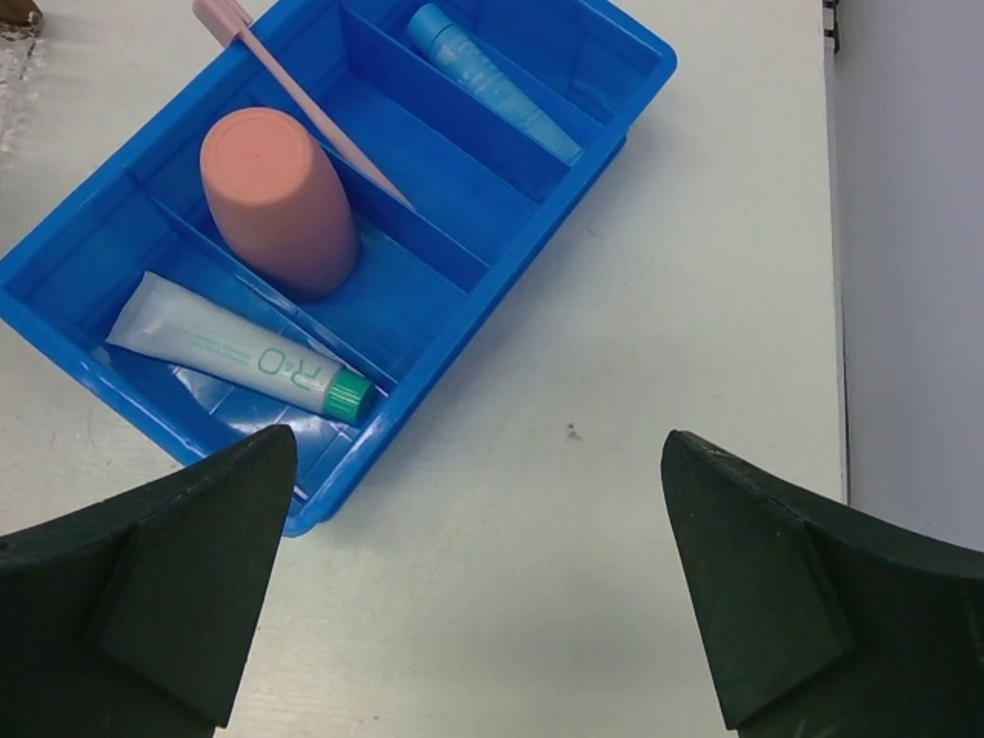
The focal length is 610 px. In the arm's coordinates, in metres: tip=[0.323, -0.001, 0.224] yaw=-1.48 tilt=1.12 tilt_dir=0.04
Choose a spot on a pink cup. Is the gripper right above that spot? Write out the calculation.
Pink cup: at (279, 203)
Going straight down, the gripper lands at: (445, 489)
Gap right in the picture ≈ -0.085 m
Gap up in the picture ≈ 0.127 m
Picture right, in the arm's axes = (cos(yaw), sin(yaw)) = (cos(-1.48), sin(-1.48)) = (0.091, -0.996)
Picture up, in the arm's axes = (-sin(yaw), cos(yaw)) = (0.996, 0.091)
Move = gap right × picture right + gap up × picture up = -0.085 × (0.091, -0.996) + 0.127 × (0.996, 0.091) = (0.119, 0.096) m
Goal = tip + move = (0.323, -0.001) + (0.119, 0.096) = (0.442, 0.095) m
Length of the move = √(0.119² + 0.096²) = 0.153 m
Lined up (within 0.02 m)? 0.153 ≥ 0.02, so no
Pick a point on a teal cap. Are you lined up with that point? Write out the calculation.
Teal cap: at (349, 395)
Going straight down, the gripper lands at: (445, 489)
Gap right in the picture ≈ -0.056 m
Gap up in the picture ≈ 0.049 m
Picture right, in the arm's axes = (cos(yaw), sin(yaw)) = (cos(-1.48), sin(-1.48)) = (0.091, -0.996)
Picture up, in the arm's axes = (-sin(yaw), cos(yaw)) = (0.996, 0.091)
Move = gap right × picture right + gap up × picture up = -0.056 × (0.091, -0.996) + 0.049 × (0.996, 0.091) = (0.044, 0.060) m
Goal = tip + move = (0.323, -0.001) + (0.044, 0.060) = (0.367, 0.059) m
Length of the move = √(0.044² + 0.060²) = 0.074 m
Lined up (within 0.02 m)? 0.074 ≥ 0.02, so no
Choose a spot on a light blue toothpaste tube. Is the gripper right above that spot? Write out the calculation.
Light blue toothpaste tube: at (438, 37)
Going straight down, the gripper lands at: (445, 489)
Gap right in the picture ≈ -0.011 m
Gap up in the picture ≈ 0.293 m
Picture right, in the arm's axes = (cos(yaw), sin(yaw)) = (cos(-1.48), sin(-1.48)) = (0.091, -0.996)
Picture up, in the arm's axes = (-sin(yaw), cos(yaw)) = (0.996, 0.091)
Move = gap right × picture right + gap up × picture up = -0.011 × (0.091, -0.996) + 0.293 × (0.996, 0.091) = (0.291, 0.038) m
Goal = tip + move = (0.323, -0.001) + (0.291, 0.038) = (0.614, 0.037) m
Length of the move = √(0.291² + 0.038²) = 0.293 m
Lined up (within 0.02 m)? 0.293 ≥ 0.02, so no
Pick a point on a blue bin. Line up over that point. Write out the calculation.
Blue bin: at (489, 192)
Going straight down, the gripper lands at: (445, 489)
Gap right in the picture ≈ 0.026 m
Gap up in the picture ≈ 0.196 m
Picture right, in the arm's axes = (cos(yaw), sin(yaw)) = (cos(-1.48), sin(-1.48)) = (0.091, -0.996)
Picture up, in the arm's axes = (-sin(yaw), cos(yaw)) = (0.996, 0.091)
Move = gap right × picture right + gap up × picture up = 0.026 × (0.091, -0.996) + 0.196 × (0.996, 0.091) = (0.198, -0.008) m
Goal = tip + move = (0.323, -0.001) + (0.198, -0.008) = (0.521, -0.009) m
Length of the move = √(0.198² + (-0.008)²) = 0.198 m
Lined up before moving (within 0.02 m)? 0.198 ≥ 0.02, so no
